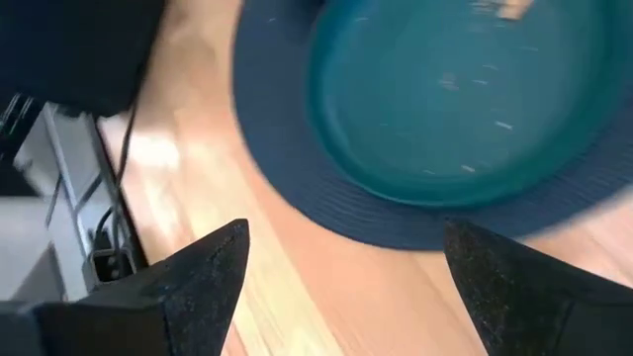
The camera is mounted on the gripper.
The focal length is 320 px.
Please report the distance between the lens and the point at (308,31).
=> ~30.8 cm
Estimate how far from the lens the point at (416,169) is.
=> ~23.6 cm
camera to the point at (191,326) distance pls
=> ~6.6 cm
